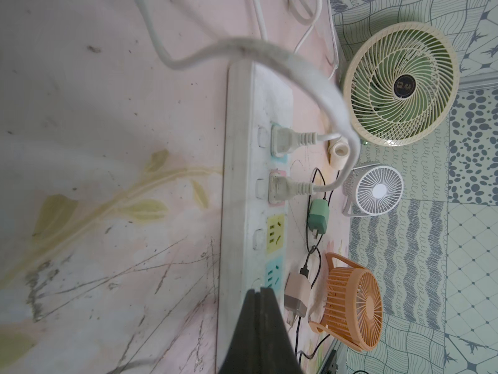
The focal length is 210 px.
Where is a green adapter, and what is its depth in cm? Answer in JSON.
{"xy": [318, 217], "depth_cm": 36.0}
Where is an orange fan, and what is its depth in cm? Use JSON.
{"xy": [353, 313], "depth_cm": 36.6}
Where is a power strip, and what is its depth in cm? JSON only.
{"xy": [260, 96], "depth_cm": 18.0}
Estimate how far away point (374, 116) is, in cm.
47.5
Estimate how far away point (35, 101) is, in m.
0.092
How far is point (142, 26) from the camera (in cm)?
12.6
